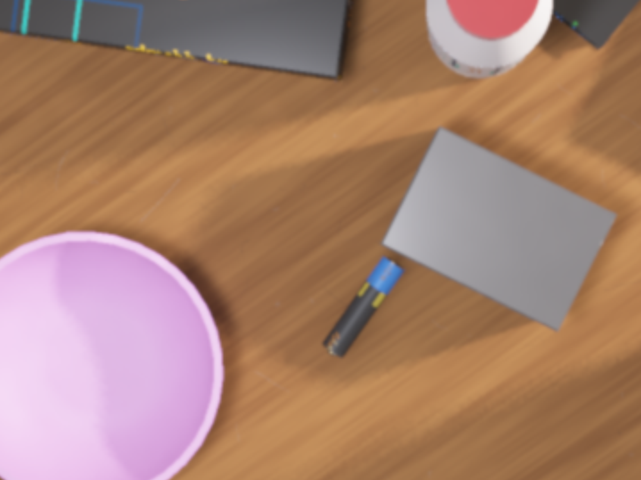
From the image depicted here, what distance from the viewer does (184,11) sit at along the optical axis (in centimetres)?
53.1

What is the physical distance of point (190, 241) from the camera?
1.852 ft

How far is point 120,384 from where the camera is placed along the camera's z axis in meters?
0.567

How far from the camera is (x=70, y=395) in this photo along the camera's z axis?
569mm
